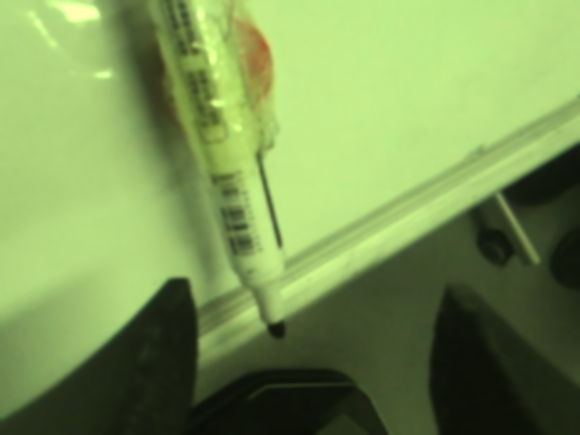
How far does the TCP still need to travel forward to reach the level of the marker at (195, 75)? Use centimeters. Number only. 5.0
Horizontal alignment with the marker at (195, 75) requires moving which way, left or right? left
